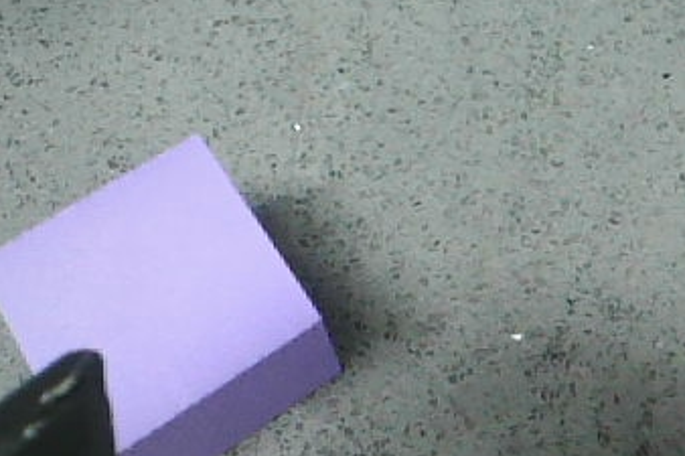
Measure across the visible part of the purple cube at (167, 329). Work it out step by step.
Real size ~ 7.7 cm
Opposite edges: (83, 199), (240, 440)
Size in pixels = sqrt((240 - 83)**2 + (440 - 199)**2) = 288 px
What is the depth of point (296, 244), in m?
0.305
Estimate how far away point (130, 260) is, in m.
0.241
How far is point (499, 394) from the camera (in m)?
0.287
